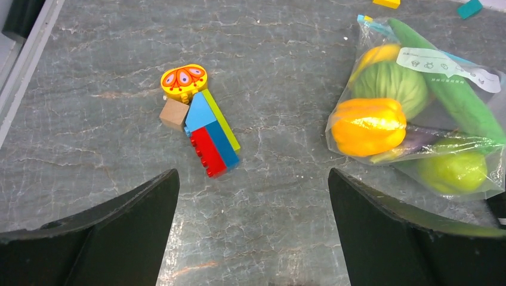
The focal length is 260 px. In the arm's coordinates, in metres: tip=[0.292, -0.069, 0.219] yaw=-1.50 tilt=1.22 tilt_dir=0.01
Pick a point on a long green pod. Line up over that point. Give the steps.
Long green pod: pixel (466, 107)
Where the gripper would land: (232, 208)
Gap right in the picture ≈ 0.256 m
Gap up in the picture ≈ 0.101 m
Picture right, in the arm's axes = (cos(yaw), sin(yaw)) = (cos(-1.50), sin(-1.50)) = (0.071, -0.997)
Picture up, in the arm's axes = (-sin(yaw), cos(yaw)) = (0.997, 0.071)
Move = gap right × picture right + gap up × picture up = 0.256 × (0.071, -0.997) + 0.101 × (0.997, 0.071) = (0.119, -0.248) m
Target = tip + move = (0.292, -0.069) + (0.119, -0.248) = (0.411, -0.317) m
Length of the move = √(0.119² + (-0.248)²) = 0.275 m
Lined up before the move (within 0.02 m)? 0.275 ≥ 0.02, so no
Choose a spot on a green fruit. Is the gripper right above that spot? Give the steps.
Green fruit: pixel (387, 80)
Where the gripper would land: (232, 208)
Gap right in the picture ≈ 0.189 m
Gap up in the picture ≈ 0.152 m
Picture right, in the arm's axes = (cos(yaw), sin(yaw)) = (cos(-1.50), sin(-1.50)) = (0.071, -0.997)
Picture up, in the arm's axes = (-sin(yaw), cos(yaw)) = (0.997, 0.071)
Move = gap right × picture right + gap up × picture up = 0.189 × (0.071, -0.997) + 0.152 × (0.997, 0.071) = (0.165, -0.178) m
Target = tip + move = (0.292, -0.069) + (0.165, -0.178) = (0.457, -0.247) m
Length of the move = √(0.165² + (-0.178)²) = 0.243 m
Lined up (within 0.02 m)? 0.243 ≥ 0.02, so no
